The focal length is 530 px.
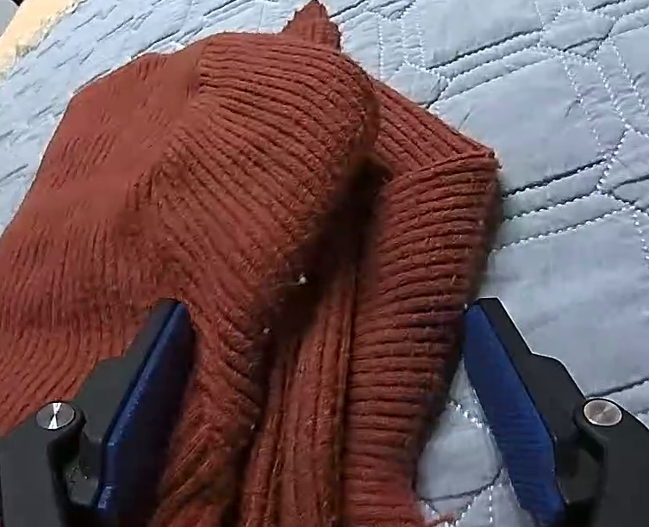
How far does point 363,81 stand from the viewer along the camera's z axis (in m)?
0.135

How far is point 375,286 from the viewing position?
124mm

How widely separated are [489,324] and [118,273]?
0.314 ft

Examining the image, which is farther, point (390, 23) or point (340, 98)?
point (390, 23)

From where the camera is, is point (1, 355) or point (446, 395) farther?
point (1, 355)

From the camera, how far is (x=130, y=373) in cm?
9.3

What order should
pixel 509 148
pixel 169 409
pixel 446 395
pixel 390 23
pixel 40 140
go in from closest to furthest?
pixel 169 409
pixel 446 395
pixel 509 148
pixel 390 23
pixel 40 140

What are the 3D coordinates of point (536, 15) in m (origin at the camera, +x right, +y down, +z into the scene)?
(0.075, -0.084, 0.160)

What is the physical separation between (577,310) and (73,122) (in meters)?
0.223

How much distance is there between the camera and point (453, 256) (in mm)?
124

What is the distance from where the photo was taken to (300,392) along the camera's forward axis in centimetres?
11.0

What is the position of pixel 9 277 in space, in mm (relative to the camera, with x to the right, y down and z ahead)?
(-112, 9, 166)

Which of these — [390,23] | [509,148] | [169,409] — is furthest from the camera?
[390,23]

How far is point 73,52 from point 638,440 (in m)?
0.457

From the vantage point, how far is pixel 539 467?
0.248 ft

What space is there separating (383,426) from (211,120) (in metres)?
0.091

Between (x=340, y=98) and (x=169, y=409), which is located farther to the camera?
(x=340, y=98)

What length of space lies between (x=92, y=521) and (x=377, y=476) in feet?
0.195

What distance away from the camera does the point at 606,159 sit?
126 millimetres

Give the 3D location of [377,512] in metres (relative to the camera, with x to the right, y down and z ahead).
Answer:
(0.011, 0.052, 0.101)

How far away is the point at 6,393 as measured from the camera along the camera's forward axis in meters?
0.137

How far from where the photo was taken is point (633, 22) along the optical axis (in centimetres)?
13.7
